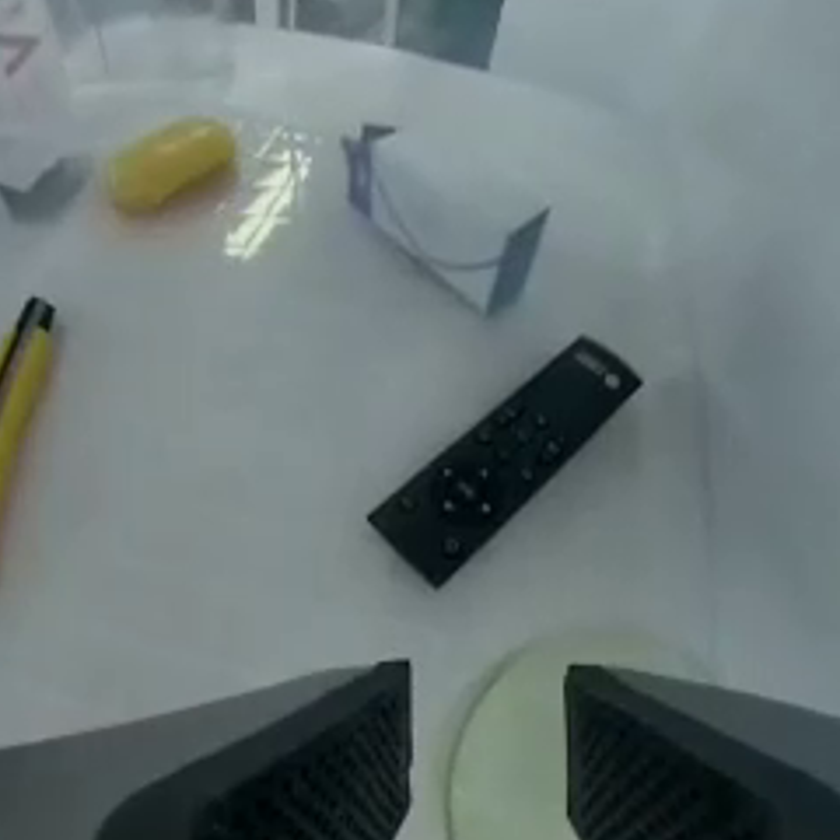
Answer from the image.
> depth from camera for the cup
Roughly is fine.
Approximately 8in.
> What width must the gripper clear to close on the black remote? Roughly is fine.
Around 2in across.
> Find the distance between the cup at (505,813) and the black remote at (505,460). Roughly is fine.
Around 6in, point to point.
